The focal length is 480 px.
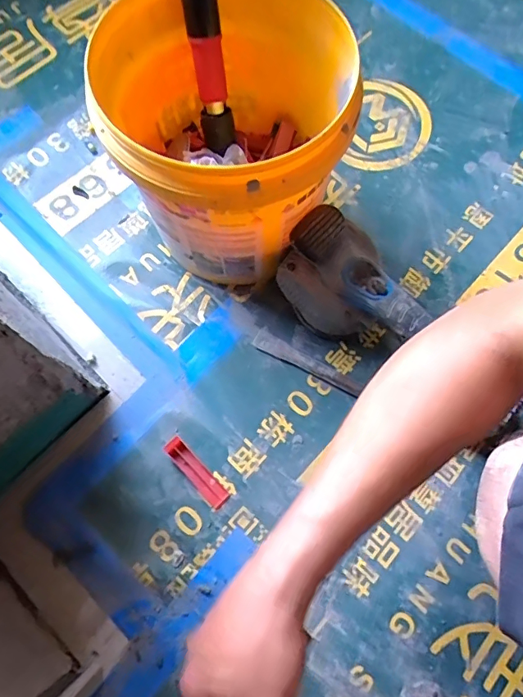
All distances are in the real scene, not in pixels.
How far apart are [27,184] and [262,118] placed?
32.9 cm

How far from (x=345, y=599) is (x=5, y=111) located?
774 millimetres

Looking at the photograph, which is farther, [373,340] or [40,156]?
[40,156]

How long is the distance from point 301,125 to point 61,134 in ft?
1.125

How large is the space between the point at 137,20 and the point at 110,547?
526mm

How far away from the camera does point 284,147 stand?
57.3 cm

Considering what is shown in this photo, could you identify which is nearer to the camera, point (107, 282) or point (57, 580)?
point (57, 580)

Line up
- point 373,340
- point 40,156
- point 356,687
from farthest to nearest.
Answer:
point 40,156, point 373,340, point 356,687

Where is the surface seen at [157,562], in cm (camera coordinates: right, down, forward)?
(-10.8, 22.2, 51.1)

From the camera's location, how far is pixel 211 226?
46.6cm

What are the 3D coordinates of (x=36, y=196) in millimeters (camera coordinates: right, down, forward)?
(-301, -204, 646)

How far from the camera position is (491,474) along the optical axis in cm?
25.2

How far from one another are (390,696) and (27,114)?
84.1 centimetres

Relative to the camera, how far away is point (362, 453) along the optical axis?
31.2 cm

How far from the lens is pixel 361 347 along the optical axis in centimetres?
58.7

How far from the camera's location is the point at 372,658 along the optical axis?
48.6 centimetres

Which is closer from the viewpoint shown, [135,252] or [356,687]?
[356,687]

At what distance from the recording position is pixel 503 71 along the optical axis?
69.3 centimetres

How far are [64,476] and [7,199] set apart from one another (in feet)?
1.240

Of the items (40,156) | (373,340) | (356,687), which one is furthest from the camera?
(40,156)

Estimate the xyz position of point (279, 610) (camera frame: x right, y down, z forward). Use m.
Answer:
(0.011, 0.157, 0.294)

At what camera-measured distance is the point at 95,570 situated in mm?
508

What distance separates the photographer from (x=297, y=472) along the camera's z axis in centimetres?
53.9
